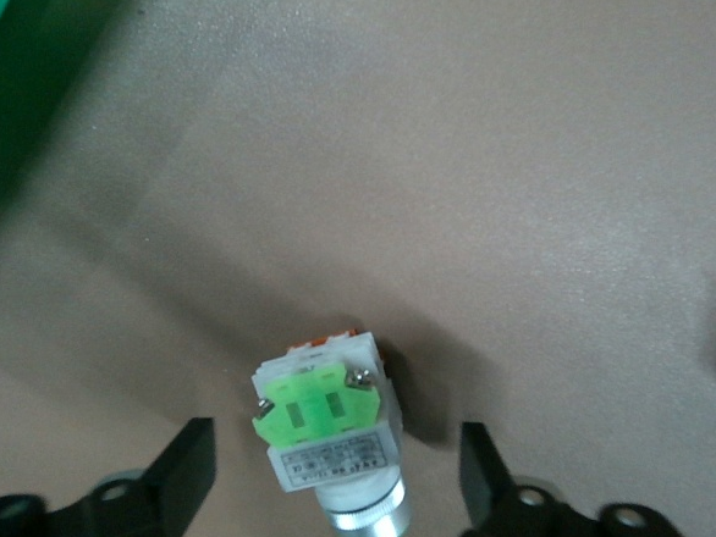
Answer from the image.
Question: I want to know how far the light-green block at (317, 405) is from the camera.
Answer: Approx. 13.2 centimetres

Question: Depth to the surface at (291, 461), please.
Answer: Approx. 13.6 centimetres

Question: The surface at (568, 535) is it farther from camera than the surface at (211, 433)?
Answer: No

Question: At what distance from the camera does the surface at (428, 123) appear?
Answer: Approx. 14.1 centimetres

